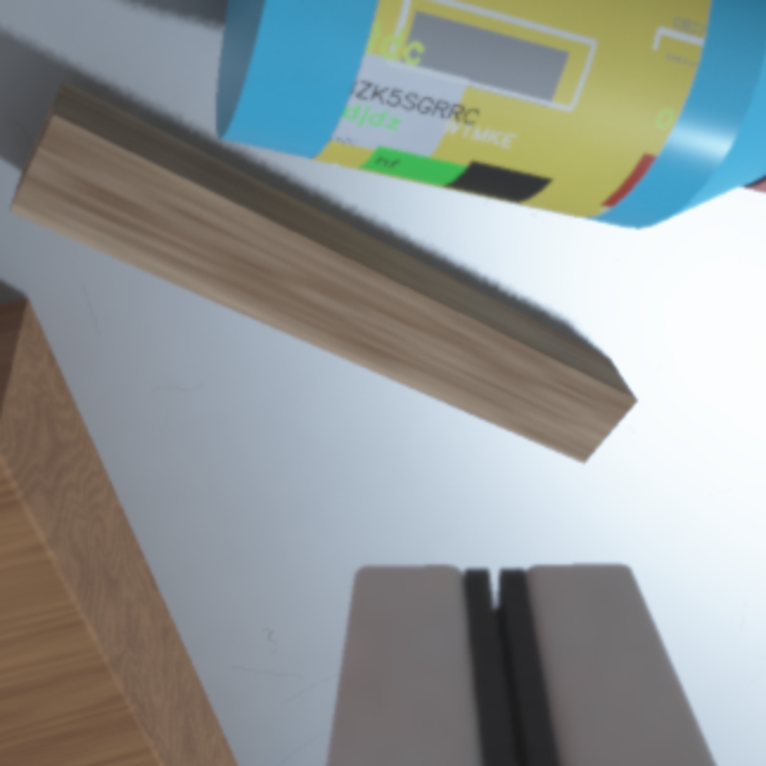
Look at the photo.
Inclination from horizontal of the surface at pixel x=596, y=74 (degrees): 6
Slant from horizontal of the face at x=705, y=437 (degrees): 0
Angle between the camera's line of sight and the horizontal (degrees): 54
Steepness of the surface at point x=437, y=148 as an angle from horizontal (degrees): 33
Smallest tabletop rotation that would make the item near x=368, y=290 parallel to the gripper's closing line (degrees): 33
